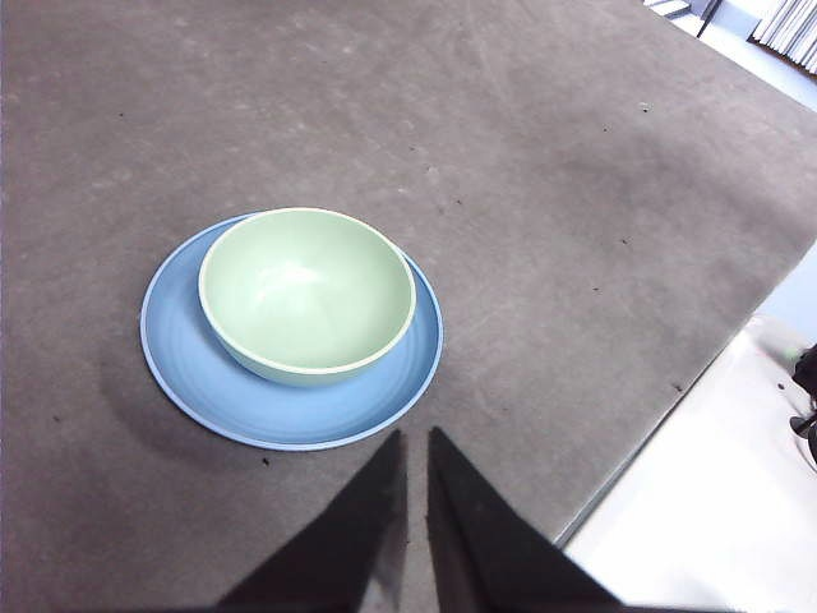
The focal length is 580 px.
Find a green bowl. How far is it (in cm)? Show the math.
Position in the image: (308, 296)
Edges: (218, 337), (396, 248)
Apparent span = sqrt((396 - 218)^2 + (337 - 248)^2) = 199 px
Real span ≈ 13.9 cm
Depth = focal length * real span / apparent span = 580 * 13.9 / 199 = 40.5 cm
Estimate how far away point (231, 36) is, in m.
0.633
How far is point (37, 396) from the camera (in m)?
0.352
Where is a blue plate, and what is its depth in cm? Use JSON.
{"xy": [257, 411], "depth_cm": 36.9}
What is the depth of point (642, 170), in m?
0.644
